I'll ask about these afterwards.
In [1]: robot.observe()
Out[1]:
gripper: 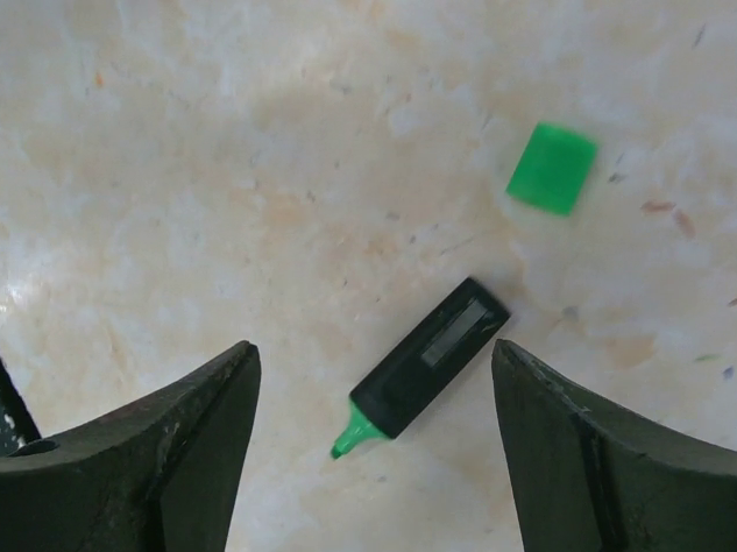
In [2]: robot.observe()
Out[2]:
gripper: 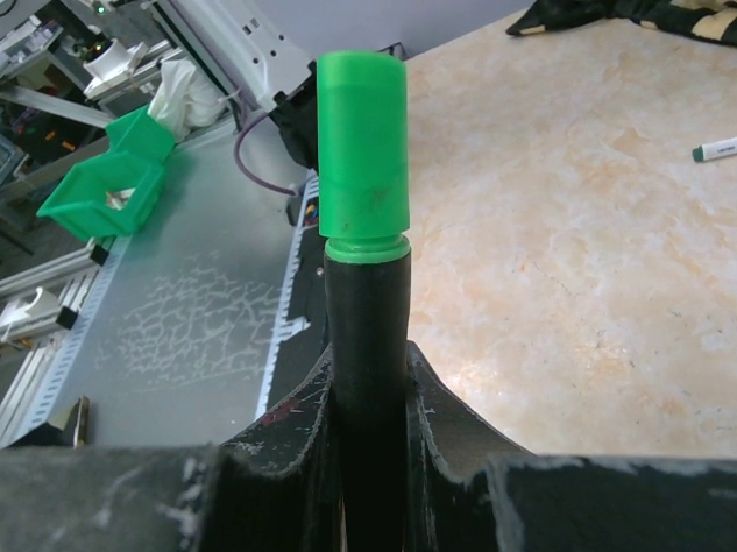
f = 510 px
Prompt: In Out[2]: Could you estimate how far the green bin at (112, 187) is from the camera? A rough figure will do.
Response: The camera is 88 cm from the green bin at (112, 187).

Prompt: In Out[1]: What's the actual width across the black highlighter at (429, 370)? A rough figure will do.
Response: About 3 cm.

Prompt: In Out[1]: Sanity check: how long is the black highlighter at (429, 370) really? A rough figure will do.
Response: 10 cm end to end.

